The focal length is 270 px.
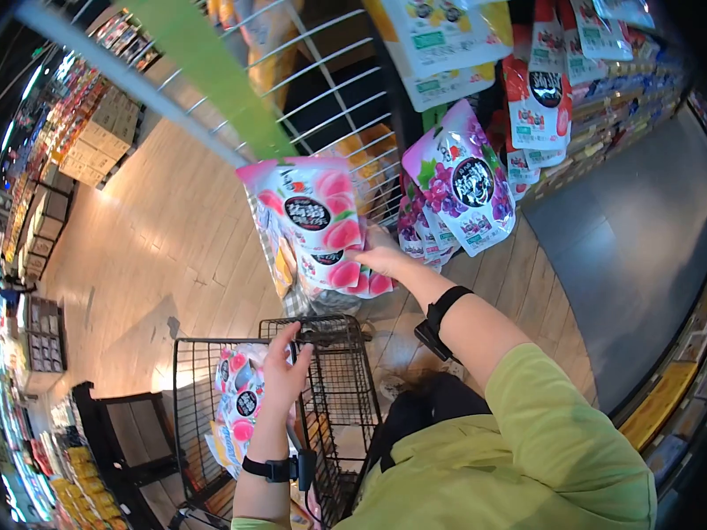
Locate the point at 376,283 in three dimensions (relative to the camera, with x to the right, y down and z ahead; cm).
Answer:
(5.2, 4.1, 61.2)

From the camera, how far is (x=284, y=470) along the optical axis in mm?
305

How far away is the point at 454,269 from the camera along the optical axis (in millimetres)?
1374

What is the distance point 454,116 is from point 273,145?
0.219 m

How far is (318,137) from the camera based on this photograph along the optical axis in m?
0.314

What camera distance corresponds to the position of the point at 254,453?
0.304 meters

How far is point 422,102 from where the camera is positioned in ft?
0.692

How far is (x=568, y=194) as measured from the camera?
4.064 ft

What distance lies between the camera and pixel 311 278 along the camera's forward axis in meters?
0.530

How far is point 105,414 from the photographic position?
1.033m

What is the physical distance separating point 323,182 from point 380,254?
0.162 m

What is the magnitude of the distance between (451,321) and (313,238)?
8.97 inches

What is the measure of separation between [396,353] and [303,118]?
1.314 meters

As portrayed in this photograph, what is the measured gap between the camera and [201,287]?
1.809 meters

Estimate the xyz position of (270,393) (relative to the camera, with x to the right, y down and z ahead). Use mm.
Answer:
(-120, 189, 352)

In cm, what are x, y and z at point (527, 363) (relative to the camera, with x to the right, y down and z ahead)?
(17.9, 10.0, 22.3)
